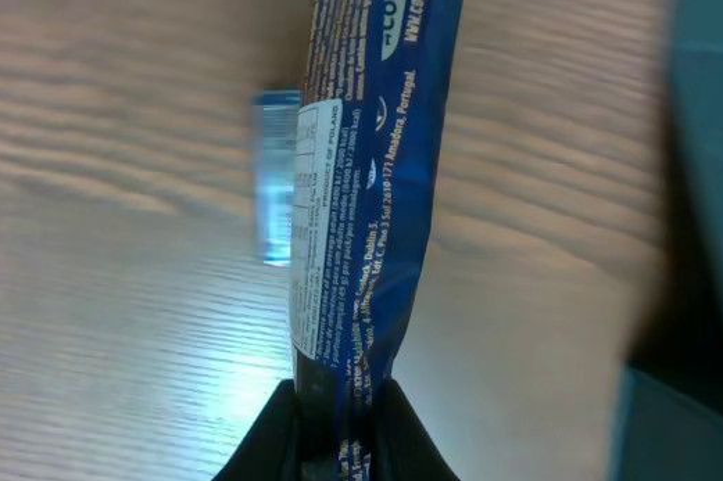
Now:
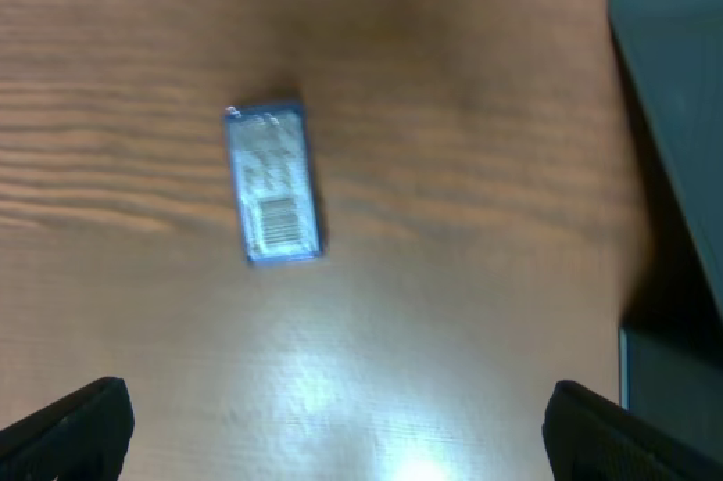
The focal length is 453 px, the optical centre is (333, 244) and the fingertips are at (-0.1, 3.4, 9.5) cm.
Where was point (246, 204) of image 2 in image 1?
[268, 197]
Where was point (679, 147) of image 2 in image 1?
out of view
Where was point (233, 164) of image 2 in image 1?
[257, 150]
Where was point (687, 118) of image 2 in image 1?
out of view
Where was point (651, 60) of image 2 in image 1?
[706, 106]
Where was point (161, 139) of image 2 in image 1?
[172, 110]
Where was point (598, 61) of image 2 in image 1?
[645, 98]
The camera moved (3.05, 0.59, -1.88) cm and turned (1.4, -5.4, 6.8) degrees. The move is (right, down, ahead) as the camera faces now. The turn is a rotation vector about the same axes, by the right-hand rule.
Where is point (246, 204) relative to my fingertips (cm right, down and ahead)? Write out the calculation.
Match in image 1: (268, 197)
Lens distortion: small
Corrected for the turn = (268, 197) rotated by (-1.4, 5.4, -6.8) degrees = (307, 214)
Disparity in x = 307 - 246 = 61 px
Pixels from centre = 307 - 333 = -26 px
Depth = (focal length * move right - pixels from centre * move ahead) / disparity = (453 * 3.05 - (-26) * (-1.88)) / 61 = (1381.65 - 48.88) / 61 = 1332.77 / 61 = 21.8 cm
Right of the camera = (x - centre x) * depth / focal length = (246 - 333) * 21.8 / 453 = -4.2 cm
Down from the camera = (y - centre y) * depth / focal length = (204 - 244) * 21.8 / 453 = -1.9 cm
From the fingertips = (right, down, depth) - fingertips = (-4.2, -1.9, 21.8) - (-0.1, 3.4, 9.5) = (-4.1, -5.3, 12.3) cm
Between the fingers? no
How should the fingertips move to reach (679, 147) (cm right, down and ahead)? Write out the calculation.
Match in image 1: out of view, so can't triangulate
Depth: about 19.1 cm
Right of the camera: about 14.8 cm
Down from the camera: about -4.2 cm
From the fingertips = (right, down, depth) - fingertips = (14.8, -4.2, 19.1) - (-0.1, 3.4, 9.5) = (14.9, -7.6, 9.6) cm
Between the fingers? no
